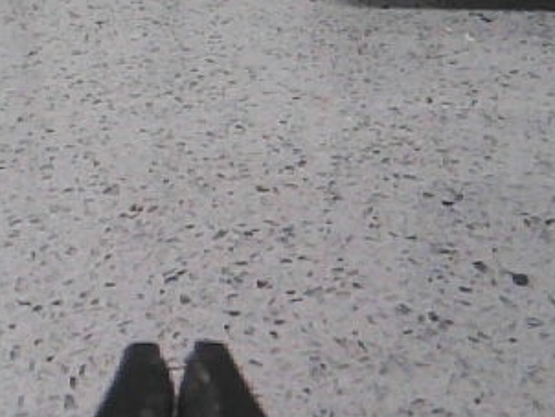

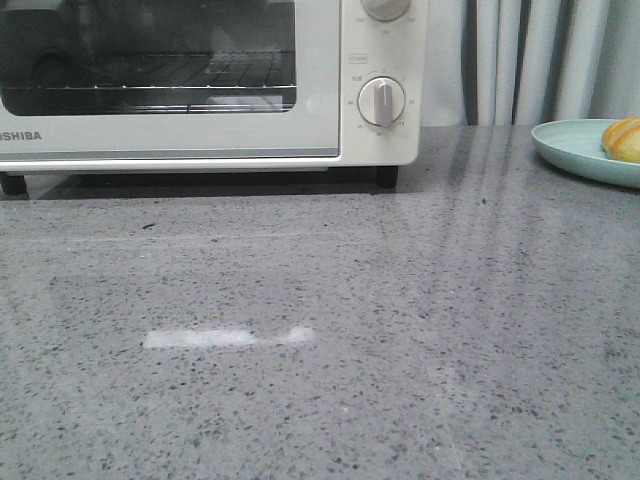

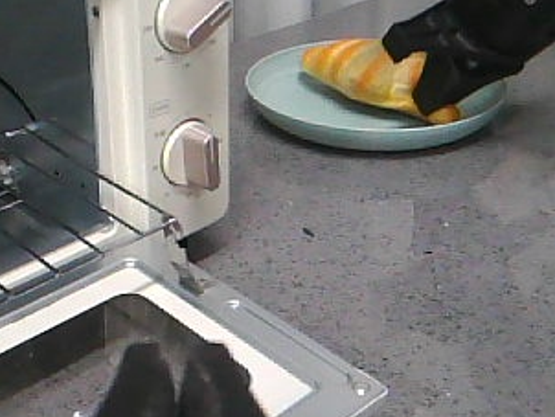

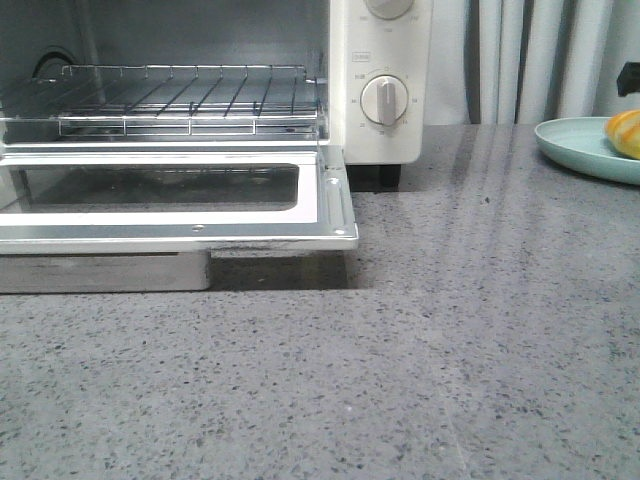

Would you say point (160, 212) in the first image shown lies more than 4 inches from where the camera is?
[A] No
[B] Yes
B
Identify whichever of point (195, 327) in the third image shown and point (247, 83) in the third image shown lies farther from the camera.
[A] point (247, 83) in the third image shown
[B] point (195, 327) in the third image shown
A
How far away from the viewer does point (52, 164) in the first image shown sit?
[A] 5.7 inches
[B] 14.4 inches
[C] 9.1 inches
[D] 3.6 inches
C
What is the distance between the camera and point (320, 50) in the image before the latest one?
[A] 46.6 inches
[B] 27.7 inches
B
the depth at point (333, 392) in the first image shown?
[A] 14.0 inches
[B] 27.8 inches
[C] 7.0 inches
C
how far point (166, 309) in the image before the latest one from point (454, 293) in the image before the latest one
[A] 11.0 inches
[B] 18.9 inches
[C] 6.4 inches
C
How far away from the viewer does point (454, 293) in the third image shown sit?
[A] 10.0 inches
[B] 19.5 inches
B
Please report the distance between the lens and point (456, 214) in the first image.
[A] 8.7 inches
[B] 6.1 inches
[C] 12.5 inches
A
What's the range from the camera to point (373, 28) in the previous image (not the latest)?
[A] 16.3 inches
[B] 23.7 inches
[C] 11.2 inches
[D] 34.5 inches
D
